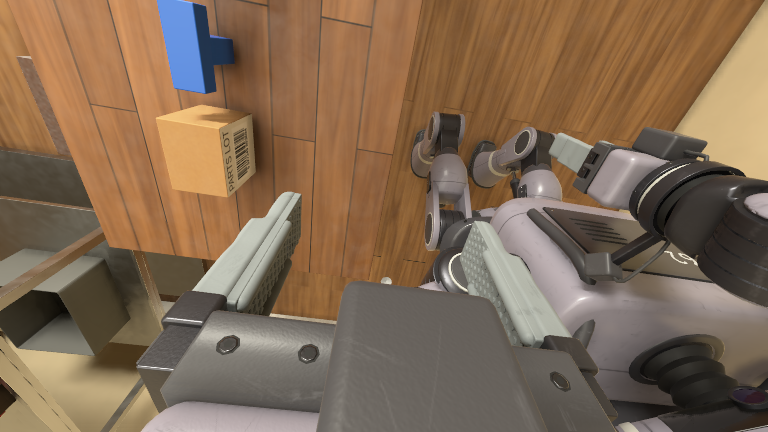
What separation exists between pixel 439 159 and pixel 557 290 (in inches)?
22.82

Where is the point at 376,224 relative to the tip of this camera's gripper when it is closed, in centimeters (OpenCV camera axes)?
(-2.0, 1.5, 54.3)

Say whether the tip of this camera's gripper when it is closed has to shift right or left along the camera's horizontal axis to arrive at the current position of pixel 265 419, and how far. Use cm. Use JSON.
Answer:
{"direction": "left", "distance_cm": 2.3}

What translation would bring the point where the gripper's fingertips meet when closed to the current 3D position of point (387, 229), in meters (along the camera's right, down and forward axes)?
(0.019, 0.071, 1.436)

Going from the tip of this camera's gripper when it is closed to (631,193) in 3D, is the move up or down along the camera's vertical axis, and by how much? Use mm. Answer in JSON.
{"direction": "up", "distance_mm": 27}

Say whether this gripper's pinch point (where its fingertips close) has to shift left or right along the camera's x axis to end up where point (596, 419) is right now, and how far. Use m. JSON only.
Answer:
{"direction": "right", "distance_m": 0.046}

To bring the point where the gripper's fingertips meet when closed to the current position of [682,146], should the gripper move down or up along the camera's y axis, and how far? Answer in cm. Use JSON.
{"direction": "up", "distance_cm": 6.6}

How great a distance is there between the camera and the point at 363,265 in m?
0.770

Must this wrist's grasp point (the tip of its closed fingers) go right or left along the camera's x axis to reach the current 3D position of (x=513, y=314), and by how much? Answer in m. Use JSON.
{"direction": "right", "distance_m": 0.046}

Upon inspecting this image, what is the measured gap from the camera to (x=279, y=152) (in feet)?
1.991

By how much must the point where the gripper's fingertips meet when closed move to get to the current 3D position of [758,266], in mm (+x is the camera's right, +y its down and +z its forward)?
(223, 23, 8)

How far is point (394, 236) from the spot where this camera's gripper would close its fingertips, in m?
1.467

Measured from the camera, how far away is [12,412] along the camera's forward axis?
915mm

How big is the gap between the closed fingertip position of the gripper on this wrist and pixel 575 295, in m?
0.260

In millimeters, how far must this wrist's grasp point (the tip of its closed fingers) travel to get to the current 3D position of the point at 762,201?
233

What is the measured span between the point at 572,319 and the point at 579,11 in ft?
4.323

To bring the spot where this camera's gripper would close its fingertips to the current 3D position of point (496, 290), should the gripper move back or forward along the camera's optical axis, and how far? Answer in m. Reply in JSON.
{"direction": "back", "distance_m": 0.040}

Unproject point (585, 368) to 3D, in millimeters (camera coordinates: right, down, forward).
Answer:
(60, 45, 82)

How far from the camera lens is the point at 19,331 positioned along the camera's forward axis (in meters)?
1.193

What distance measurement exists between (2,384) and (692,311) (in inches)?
63.61
